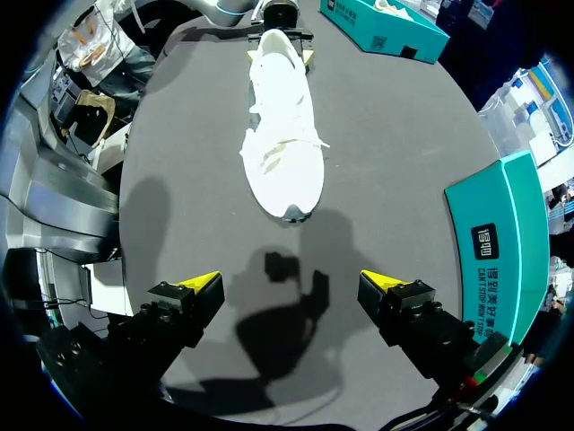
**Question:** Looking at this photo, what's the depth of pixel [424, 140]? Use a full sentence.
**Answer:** Pixel [424, 140] sits 287 millimetres from the camera.

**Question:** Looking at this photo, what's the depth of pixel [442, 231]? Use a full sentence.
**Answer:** Pixel [442, 231] sits 246 millimetres from the camera.

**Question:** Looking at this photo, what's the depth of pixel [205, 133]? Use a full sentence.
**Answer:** Pixel [205, 133] sits 295 millimetres from the camera.

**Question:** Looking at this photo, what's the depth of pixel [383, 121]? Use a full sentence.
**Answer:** Pixel [383, 121] sits 295 millimetres from the camera.

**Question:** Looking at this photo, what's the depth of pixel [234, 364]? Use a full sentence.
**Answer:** Pixel [234, 364] sits 207 millimetres from the camera.

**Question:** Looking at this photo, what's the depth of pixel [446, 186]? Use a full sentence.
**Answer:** Pixel [446, 186] sits 264 millimetres from the camera.

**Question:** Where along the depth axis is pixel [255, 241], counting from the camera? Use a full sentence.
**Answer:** Relative to the camera, pixel [255, 241] sits at a depth of 252 millimetres.

